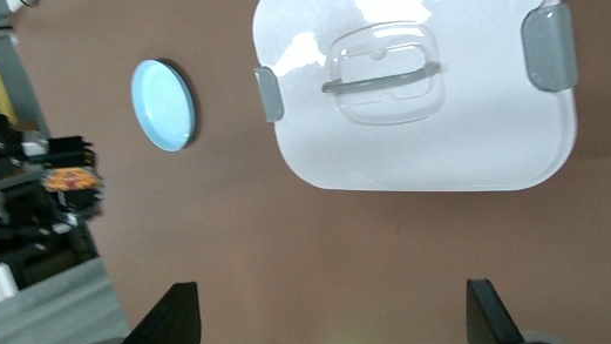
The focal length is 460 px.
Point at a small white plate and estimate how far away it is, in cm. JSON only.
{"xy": [161, 95], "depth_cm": 91.5}
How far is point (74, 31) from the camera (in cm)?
105.6
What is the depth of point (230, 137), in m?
0.838
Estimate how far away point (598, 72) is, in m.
0.478
